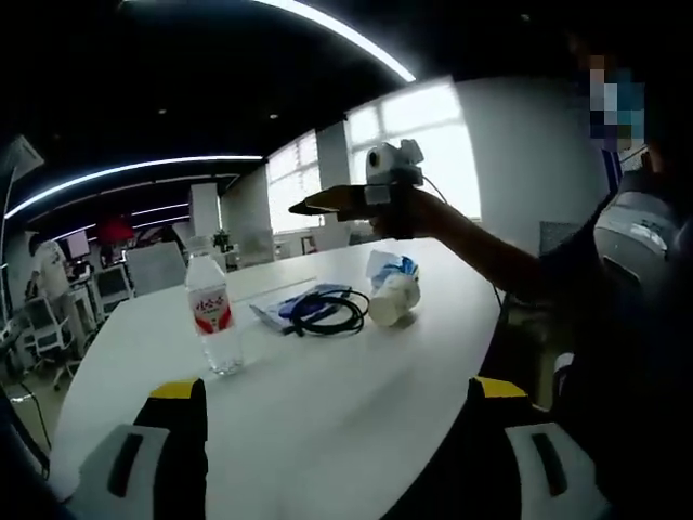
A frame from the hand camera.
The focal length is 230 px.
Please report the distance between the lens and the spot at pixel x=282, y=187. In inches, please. Approximately 175in.
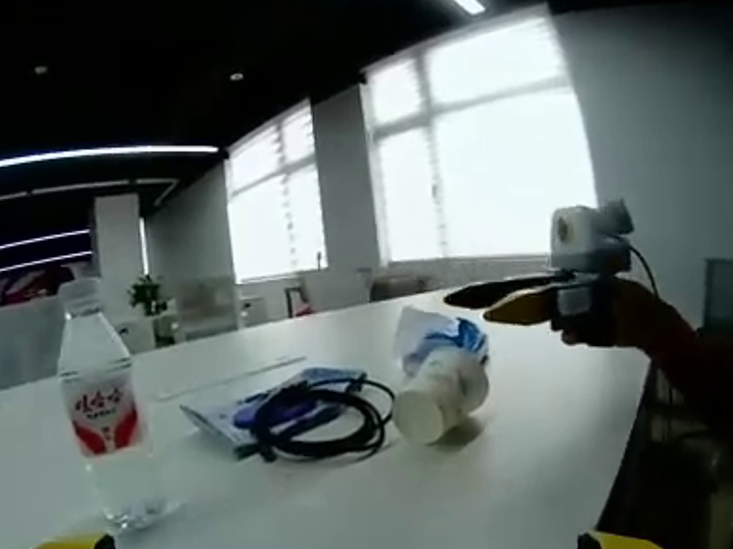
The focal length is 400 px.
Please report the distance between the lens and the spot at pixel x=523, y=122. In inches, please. Approximately 96in.
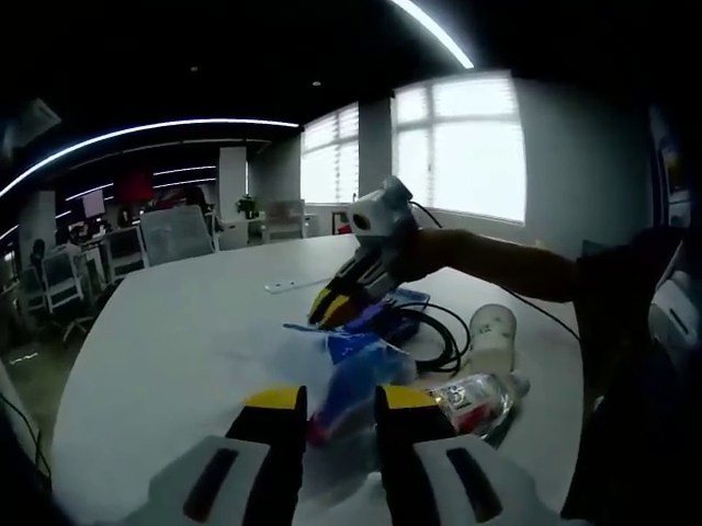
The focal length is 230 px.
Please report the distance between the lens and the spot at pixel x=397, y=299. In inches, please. Approximately 16in.
